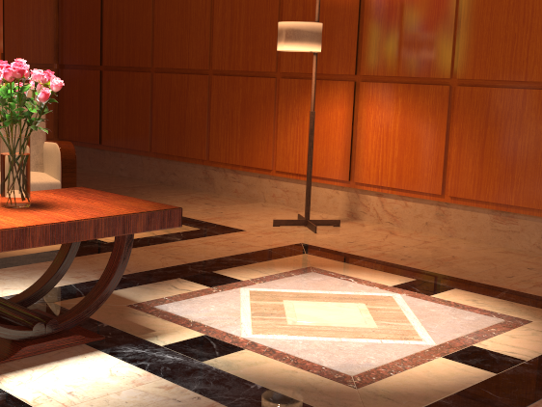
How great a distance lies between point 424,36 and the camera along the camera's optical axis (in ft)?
19.7

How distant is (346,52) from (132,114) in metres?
2.64

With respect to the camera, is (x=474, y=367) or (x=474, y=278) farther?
(x=474, y=278)

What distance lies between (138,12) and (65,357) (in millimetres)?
5431

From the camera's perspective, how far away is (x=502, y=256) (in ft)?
18.1

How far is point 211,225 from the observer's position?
6.11 metres

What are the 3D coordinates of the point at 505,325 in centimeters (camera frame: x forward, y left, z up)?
(399, -107, -56)

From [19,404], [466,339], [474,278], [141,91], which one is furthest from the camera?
[141,91]

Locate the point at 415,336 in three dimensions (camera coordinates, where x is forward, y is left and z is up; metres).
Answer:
(3.75, -0.62, -0.57)

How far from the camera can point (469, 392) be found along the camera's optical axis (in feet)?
10.3

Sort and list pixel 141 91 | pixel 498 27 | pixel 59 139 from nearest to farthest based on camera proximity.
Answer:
pixel 498 27, pixel 141 91, pixel 59 139

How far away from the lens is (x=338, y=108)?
6582 millimetres

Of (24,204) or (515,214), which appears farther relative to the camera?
(515,214)

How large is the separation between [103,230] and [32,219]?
11.0 inches

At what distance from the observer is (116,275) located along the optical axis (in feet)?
11.6

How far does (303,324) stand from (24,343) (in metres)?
1.25

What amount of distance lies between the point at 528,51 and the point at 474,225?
1.20 m

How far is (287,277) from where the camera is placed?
4693 mm

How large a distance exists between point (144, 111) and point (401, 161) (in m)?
2.95

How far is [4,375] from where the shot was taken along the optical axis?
3.02 metres

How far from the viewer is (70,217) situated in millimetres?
3238

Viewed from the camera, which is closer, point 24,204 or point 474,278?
point 24,204

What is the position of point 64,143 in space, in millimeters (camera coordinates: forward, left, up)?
(5567, 1366, 399)
